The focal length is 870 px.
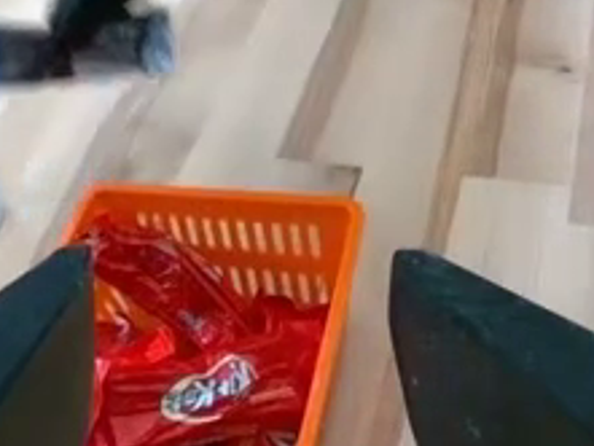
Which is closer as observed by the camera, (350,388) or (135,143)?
(350,388)

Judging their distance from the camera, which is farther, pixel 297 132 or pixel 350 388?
pixel 297 132

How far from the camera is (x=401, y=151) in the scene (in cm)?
41.1

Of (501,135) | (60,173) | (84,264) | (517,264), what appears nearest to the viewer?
(84,264)

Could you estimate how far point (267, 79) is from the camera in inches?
18.19

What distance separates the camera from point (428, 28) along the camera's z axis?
0.47 meters

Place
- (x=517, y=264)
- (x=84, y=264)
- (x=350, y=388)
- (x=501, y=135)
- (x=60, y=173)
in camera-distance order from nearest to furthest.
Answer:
(x=84, y=264), (x=350, y=388), (x=517, y=264), (x=501, y=135), (x=60, y=173)

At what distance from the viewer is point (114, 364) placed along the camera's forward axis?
0.30 meters

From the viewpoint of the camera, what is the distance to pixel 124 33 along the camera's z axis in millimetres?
367

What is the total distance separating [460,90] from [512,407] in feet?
1.20

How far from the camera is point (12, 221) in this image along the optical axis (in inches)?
16.77

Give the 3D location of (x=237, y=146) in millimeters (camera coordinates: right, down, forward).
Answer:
(-31, -38, 433)

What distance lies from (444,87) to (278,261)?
0.15 metres

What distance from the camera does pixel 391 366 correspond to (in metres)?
0.34

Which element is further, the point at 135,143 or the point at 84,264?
the point at 135,143

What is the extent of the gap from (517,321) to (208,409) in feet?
0.67

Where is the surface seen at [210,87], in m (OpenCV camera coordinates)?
(-0.048, -0.074, 0.467)

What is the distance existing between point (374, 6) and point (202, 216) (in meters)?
0.21

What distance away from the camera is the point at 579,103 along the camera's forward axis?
16.30 inches

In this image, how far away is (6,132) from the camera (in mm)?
471

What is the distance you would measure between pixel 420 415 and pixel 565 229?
0.28 meters

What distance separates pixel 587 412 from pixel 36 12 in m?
0.54

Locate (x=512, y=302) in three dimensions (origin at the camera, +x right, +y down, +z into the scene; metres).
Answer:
(0.021, 0.008, 0.095)
